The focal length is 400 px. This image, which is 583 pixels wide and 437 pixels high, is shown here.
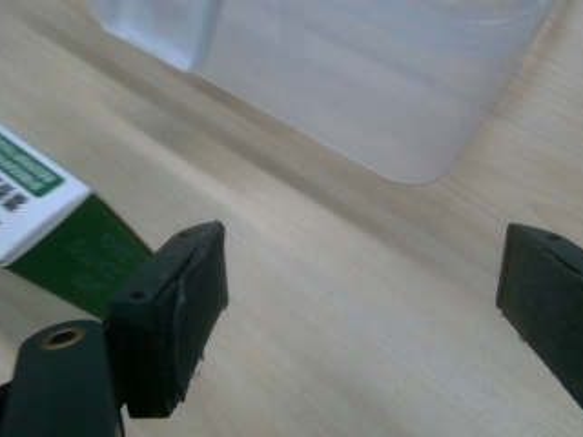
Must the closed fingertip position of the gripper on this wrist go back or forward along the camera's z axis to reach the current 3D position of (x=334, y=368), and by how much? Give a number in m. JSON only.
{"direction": "forward", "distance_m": 0.056}

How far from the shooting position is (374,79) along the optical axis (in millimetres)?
253

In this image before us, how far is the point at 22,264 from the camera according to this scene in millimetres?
105

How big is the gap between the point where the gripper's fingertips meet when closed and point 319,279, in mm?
80

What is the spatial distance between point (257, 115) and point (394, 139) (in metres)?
0.084

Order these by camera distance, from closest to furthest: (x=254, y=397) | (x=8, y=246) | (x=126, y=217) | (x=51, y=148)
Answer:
(x=8, y=246) < (x=254, y=397) < (x=126, y=217) < (x=51, y=148)

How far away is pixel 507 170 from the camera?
209mm

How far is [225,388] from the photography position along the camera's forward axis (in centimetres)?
16.8

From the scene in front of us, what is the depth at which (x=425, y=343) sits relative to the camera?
0.169 m

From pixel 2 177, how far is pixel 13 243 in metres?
0.022

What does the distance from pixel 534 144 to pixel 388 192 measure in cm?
9.3

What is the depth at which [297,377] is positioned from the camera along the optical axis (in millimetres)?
167

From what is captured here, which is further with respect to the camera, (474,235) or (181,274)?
(474,235)

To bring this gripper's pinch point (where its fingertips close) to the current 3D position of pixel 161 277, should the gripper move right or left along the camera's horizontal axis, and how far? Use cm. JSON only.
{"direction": "left", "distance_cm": 4.2}

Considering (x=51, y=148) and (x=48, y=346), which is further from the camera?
(x=51, y=148)

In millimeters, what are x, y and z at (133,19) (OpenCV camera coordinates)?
(-80, -102, 208)

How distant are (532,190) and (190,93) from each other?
0.695 feet

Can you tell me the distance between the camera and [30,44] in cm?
29.8

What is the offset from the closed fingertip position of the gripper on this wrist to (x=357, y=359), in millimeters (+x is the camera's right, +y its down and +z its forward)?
(10, 54, 57)

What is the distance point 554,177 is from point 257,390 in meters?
0.188

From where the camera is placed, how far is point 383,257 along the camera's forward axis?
0.625 feet

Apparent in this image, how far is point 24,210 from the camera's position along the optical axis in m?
0.107

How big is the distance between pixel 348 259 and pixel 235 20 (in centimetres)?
20.7

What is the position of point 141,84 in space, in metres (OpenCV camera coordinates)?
(-0.097, -0.087, 0.266)

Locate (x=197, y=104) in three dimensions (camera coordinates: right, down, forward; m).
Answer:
(-0.058, -0.071, 0.253)

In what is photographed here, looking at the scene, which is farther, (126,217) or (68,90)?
(68,90)

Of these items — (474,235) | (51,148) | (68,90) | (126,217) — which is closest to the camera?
(474,235)
